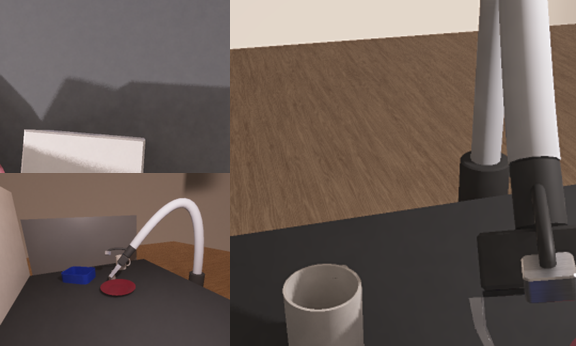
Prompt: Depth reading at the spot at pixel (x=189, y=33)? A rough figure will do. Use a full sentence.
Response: Seen from the camera, the spot at pixel (x=189, y=33) lies at a depth of 0.17 metres.

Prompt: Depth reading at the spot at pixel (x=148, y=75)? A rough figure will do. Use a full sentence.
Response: Seen from the camera, the spot at pixel (x=148, y=75) lies at a depth of 0.17 metres.

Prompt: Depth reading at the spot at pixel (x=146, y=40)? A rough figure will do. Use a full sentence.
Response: Seen from the camera, the spot at pixel (x=146, y=40) lies at a depth of 0.17 metres.

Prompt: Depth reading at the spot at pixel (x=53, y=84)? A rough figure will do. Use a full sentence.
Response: Seen from the camera, the spot at pixel (x=53, y=84) lies at a depth of 0.17 metres.

